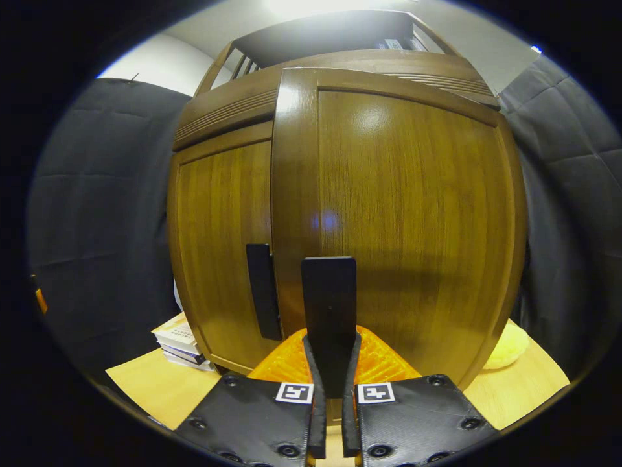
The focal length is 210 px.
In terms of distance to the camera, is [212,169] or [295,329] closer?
[295,329]

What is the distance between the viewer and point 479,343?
16.5 cm

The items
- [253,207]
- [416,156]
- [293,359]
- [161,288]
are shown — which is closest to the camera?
[293,359]

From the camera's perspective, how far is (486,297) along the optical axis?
0.513 feet

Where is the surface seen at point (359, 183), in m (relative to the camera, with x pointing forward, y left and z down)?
(0.163, -0.039, -0.046)

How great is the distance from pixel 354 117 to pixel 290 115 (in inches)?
2.18

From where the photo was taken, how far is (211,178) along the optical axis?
28.0cm

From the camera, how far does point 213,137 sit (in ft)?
0.913

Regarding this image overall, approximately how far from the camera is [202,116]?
0.936 ft

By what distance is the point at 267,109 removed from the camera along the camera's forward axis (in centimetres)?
23.9

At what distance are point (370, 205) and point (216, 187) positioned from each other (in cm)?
22.5

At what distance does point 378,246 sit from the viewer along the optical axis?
0.170m

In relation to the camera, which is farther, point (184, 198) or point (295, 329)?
point (184, 198)

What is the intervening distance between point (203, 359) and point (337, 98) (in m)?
0.630

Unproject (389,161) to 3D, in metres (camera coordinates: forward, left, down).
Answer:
(0.156, -0.063, -0.069)

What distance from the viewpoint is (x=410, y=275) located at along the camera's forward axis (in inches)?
6.66

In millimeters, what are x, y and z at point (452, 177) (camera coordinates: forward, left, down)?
(148, -123, -58)

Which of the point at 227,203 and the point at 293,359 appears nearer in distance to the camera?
the point at 293,359

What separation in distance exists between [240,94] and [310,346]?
0.388 m

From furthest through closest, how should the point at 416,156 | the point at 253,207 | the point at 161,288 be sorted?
the point at 161,288
the point at 253,207
the point at 416,156

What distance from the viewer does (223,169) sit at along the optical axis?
27.1 centimetres

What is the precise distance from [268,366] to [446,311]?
183mm

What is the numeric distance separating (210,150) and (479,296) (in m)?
0.423
